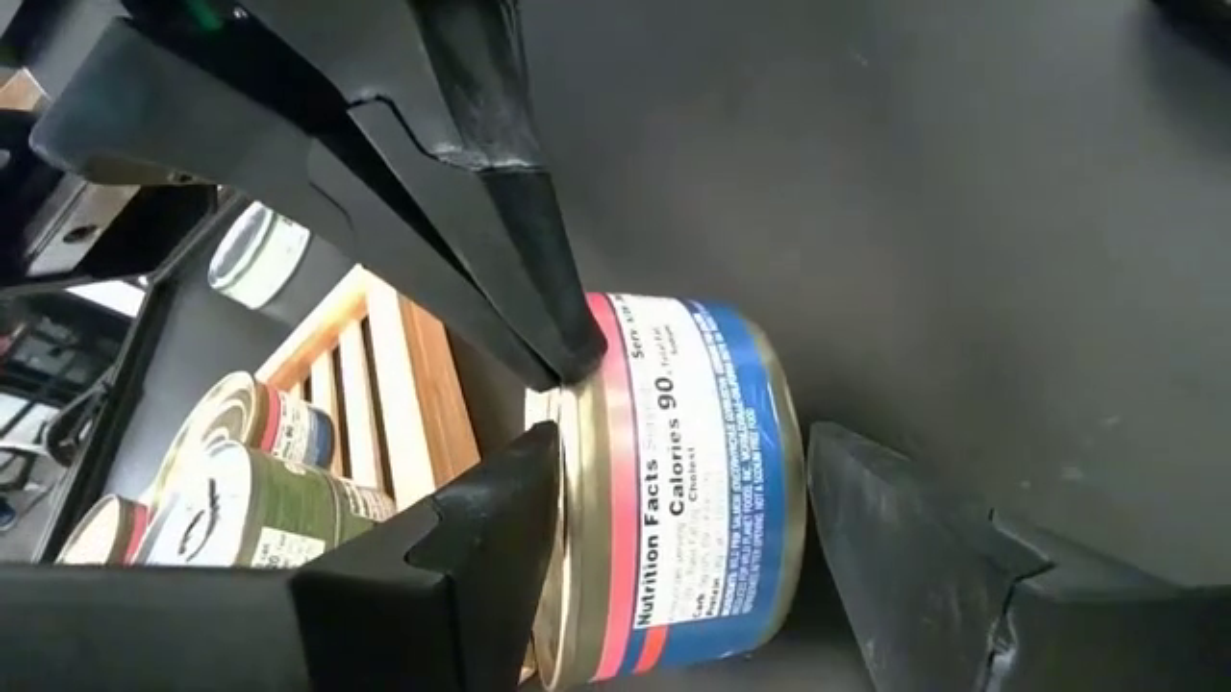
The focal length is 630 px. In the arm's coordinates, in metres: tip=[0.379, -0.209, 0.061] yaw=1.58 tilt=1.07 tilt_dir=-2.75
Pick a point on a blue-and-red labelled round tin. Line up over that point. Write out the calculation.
Blue-and-red labelled round tin: at (695, 489)
Going straight down, the gripper lands at: (678, 460)
Gap right in the picture ≈ 0.004 m
Gap up in the picture ≈ -0.007 m
Picture right, in the arm's axes = (cos(yaw), sin(yaw)) = (cos(1.58), sin(1.58)) = (-0.009, 1.000)
Picture up, in the arm's axes = (-sin(yaw), cos(yaw)) = (-1.000, -0.009)
Move = gap right × picture right + gap up × picture up = 0.004 × (-0.009, 1.000) + (-0.007) × (-1.000, -0.009) = (0.007, 0.004) m
Target = tip + move = (0.379, -0.209) + (0.007, 0.004) = (0.386, -0.205) m
Distance to move = √(0.007² + 0.004²) = 0.008 m
Lined up before moving (within 0.02 m)? 0.008 < 0.02, so yes
